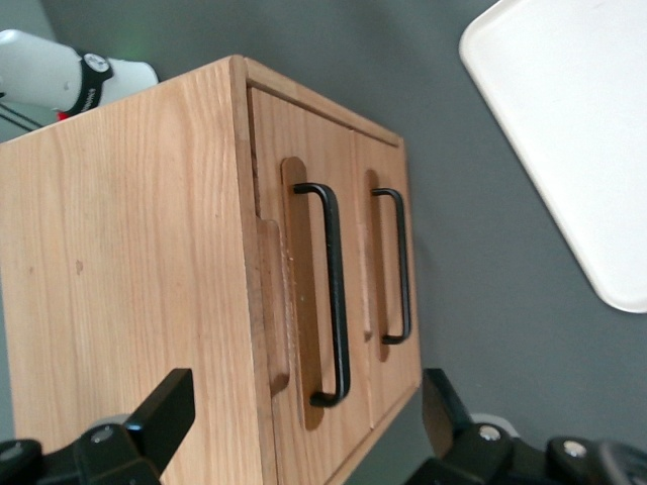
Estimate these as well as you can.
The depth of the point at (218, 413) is 25.8 centimetres.
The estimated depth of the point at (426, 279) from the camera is 52.7 centimetres.
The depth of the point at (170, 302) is 27.5 centimetres.
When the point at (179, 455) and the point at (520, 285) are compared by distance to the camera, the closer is the point at (179, 455).
